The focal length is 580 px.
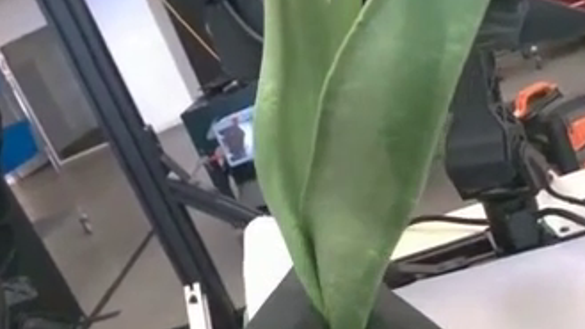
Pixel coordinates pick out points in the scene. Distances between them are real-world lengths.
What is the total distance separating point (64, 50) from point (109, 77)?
50mm

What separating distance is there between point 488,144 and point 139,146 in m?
0.36

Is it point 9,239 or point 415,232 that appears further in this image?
point 415,232

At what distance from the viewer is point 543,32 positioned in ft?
1.15

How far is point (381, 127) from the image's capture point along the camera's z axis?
7.8 centimetres

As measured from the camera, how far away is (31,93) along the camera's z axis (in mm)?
4453

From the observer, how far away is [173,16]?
4.80 meters

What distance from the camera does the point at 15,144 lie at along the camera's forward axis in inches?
154.95

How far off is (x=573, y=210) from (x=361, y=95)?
0.66 metres

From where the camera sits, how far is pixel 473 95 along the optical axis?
1.858 ft

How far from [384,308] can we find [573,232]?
2.010 ft

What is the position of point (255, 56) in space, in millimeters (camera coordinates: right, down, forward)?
(-24, -70, 374)

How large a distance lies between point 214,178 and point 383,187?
2773mm

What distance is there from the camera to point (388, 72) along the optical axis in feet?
0.25

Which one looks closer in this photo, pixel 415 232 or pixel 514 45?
pixel 514 45

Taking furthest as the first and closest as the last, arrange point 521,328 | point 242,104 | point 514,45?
point 242,104 → point 521,328 → point 514,45

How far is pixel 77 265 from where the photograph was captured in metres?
3.83

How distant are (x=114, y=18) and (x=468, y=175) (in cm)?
470.7

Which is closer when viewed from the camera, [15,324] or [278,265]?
[278,265]

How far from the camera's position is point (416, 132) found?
0.254 feet

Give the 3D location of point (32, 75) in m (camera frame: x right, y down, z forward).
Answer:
(-2.007, -0.686, 4.421)

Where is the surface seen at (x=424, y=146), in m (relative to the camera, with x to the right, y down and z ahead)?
(0.018, -0.002, 0.078)

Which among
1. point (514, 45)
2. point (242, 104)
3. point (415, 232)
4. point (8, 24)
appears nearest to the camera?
point (514, 45)
